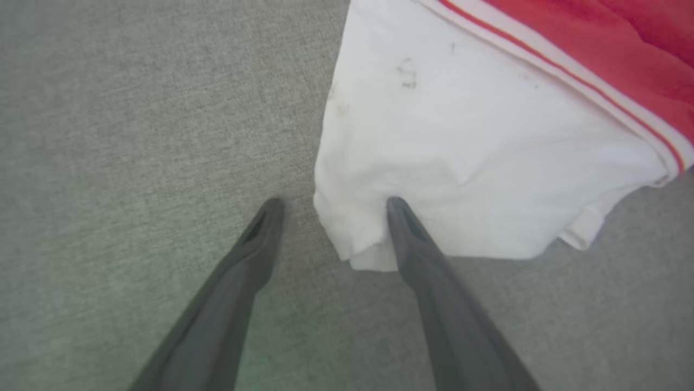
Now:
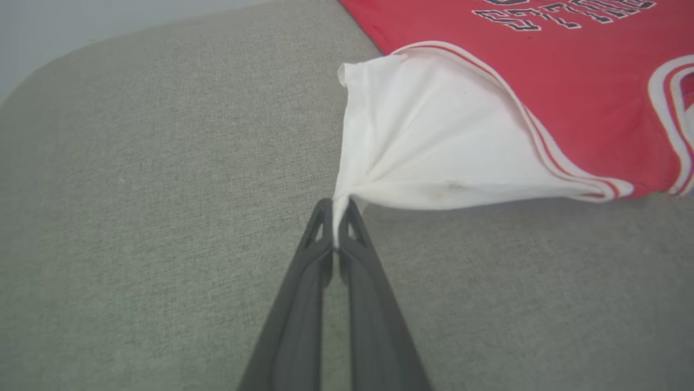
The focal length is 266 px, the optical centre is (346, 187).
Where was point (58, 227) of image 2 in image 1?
out of view
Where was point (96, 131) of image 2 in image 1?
out of view
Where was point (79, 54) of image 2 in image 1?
out of view
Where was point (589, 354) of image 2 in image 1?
out of view
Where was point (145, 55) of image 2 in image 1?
out of view
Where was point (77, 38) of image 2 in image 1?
out of view
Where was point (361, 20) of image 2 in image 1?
out of view
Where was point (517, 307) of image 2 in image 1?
out of view
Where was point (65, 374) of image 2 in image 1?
out of view
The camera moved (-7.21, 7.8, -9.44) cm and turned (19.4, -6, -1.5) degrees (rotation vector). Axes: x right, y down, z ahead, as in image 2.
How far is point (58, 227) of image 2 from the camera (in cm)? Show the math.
In image 1: out of view, so can't triangulate
Depth ≈ 16.7 cm
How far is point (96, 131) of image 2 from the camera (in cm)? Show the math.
In image 1: out of view, so can't triangulate
Depth ≈ 21.0 cm
